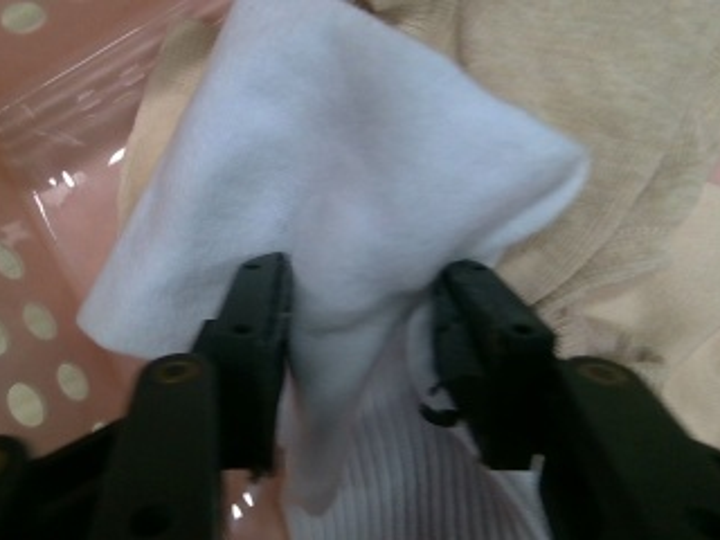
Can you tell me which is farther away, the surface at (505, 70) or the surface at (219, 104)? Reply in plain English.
The surface at (505, 70).
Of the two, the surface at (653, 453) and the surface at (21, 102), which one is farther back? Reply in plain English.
It would be the surface at (21, 102).
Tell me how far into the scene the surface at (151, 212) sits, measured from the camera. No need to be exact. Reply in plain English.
About 8 cm from the camera.
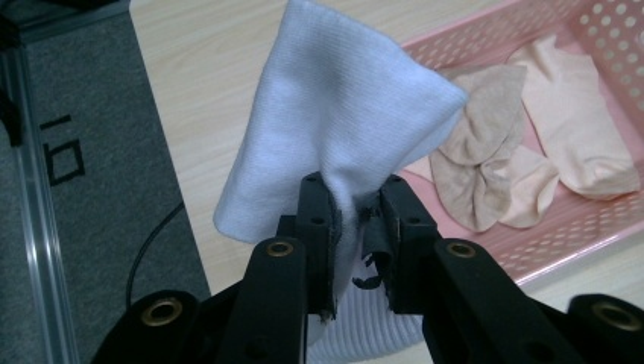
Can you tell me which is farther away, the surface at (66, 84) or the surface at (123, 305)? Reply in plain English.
The surface at (66, 84).
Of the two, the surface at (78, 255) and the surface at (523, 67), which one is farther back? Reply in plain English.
It would be the surface at (78, 255).
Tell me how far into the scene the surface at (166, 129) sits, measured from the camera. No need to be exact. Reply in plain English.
About 35 cm from the camera.
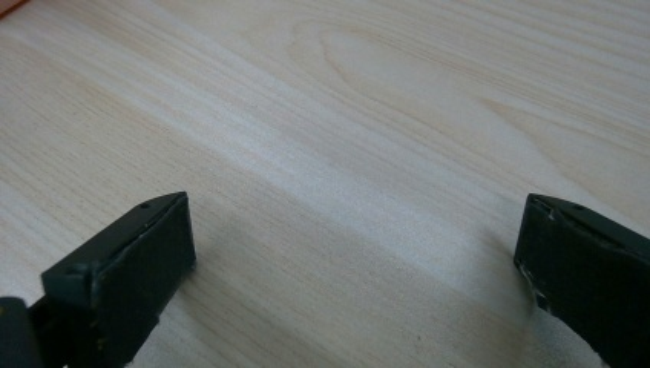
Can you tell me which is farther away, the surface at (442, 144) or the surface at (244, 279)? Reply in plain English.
The surface at (442, 144).
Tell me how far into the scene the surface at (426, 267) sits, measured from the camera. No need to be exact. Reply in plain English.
About 12 cm from the camera.
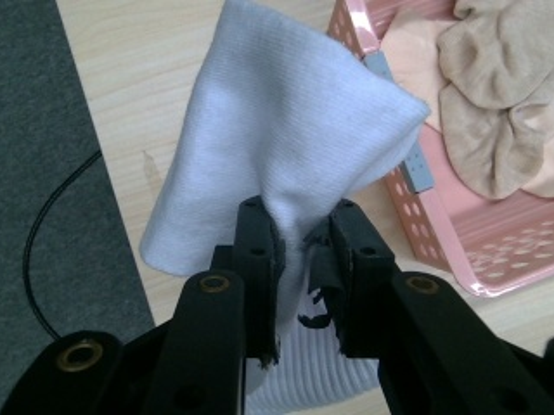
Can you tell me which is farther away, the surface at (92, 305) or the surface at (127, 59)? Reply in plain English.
The surface at (92, 305).
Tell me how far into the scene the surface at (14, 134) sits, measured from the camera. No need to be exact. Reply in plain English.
About 88 cm from the camera.
